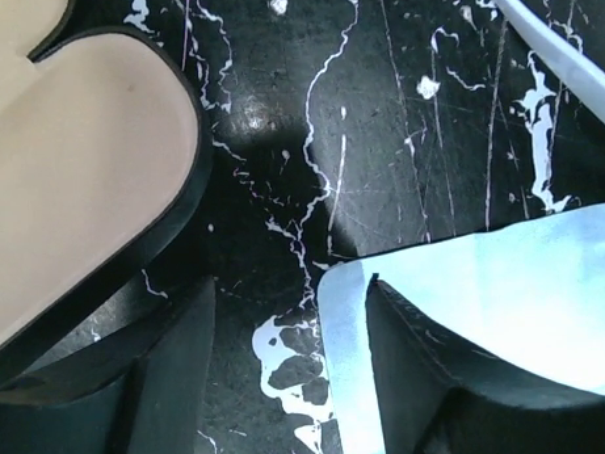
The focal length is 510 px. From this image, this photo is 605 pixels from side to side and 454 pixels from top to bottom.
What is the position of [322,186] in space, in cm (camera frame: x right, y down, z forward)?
(0.6, -1.2, 15.1)

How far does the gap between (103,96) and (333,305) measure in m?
0.090

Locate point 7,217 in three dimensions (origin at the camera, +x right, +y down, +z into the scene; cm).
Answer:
(-7.4, -0.2, 12.6)

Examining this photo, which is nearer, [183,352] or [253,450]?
[183,352]

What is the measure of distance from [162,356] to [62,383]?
2.1cm

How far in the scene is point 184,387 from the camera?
0.107 m

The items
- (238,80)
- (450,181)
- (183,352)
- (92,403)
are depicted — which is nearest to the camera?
(92,403)

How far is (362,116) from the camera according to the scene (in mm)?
148

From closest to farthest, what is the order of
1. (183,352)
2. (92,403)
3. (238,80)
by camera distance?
(92,403) < (183,352) < (238,80)

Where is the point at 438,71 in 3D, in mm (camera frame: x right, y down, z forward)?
(40, -45, 150)

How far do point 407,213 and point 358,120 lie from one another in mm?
33

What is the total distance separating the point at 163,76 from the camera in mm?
112

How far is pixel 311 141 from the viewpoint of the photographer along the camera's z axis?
147mm

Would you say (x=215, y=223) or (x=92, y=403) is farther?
(x=215, y=223)

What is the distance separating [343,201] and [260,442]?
85 mm

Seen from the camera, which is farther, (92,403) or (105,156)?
(105,156)

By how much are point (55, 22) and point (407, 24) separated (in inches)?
3.61

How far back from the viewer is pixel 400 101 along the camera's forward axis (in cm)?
15.0

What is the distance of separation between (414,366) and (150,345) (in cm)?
4.8

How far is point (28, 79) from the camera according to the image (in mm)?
120

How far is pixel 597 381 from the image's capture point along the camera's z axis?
0.632 feet

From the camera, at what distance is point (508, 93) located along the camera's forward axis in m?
0.156

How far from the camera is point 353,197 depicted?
6.07 inches
